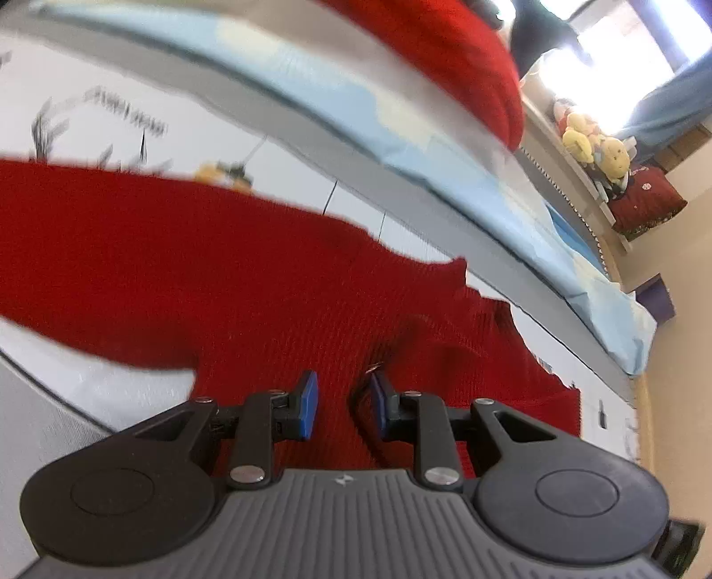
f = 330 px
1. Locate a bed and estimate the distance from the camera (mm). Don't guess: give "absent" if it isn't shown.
(400, 232), 391 millimeters
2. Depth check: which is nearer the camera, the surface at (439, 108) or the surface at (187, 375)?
The surface at (187, 375).
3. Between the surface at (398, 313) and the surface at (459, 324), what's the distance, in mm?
Approximately 89 millimeters.
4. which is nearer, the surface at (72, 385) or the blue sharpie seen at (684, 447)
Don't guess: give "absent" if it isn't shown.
absent
